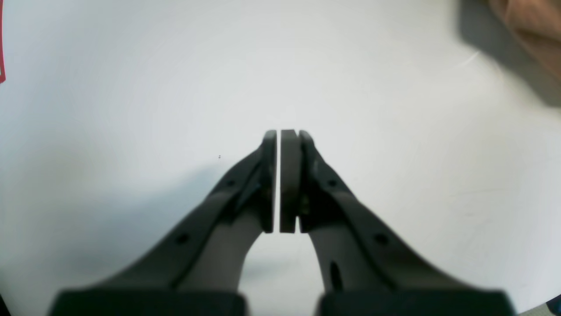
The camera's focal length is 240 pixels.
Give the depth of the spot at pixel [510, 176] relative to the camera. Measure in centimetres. 16 centimetres
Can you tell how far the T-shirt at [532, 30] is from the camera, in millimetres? 145 millimetres
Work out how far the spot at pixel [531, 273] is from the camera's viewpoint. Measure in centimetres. 17 centimetres
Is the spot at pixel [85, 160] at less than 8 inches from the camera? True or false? false
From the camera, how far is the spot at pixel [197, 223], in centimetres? 7 centimetres
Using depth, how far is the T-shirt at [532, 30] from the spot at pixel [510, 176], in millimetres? 95 millimetres
